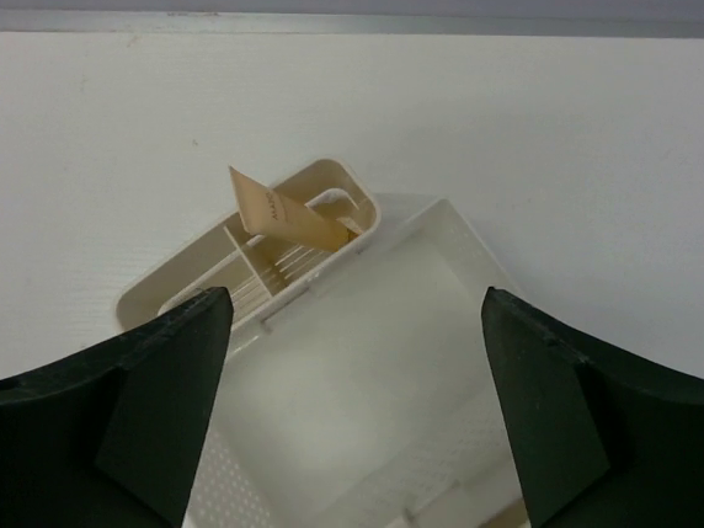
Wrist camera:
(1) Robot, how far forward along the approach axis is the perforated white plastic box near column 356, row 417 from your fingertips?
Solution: The perforated white plastic box near column 356, row 417: 4 centimeters.
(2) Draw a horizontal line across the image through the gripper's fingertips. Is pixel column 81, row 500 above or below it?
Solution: In the image, pixel column 81, row 500 is below the gripper's fingertips.
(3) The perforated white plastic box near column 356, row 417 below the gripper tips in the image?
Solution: Yes.
